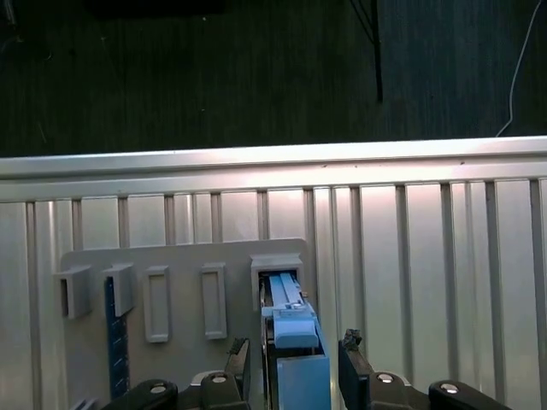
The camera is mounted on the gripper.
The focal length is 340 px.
lens-to-pixel (155, 159) distance (centimetres) = 29
depth to pixel (106, 220) (centimetres) = 29
Euclidean distance pixel (528, 209) to pixel (344, 105) (centimetres) = 88
range to pixel (353, 47) (centimetres) = 111
pixel (344, 105) or pixel (132, 377) in front = pixel (132, 377)
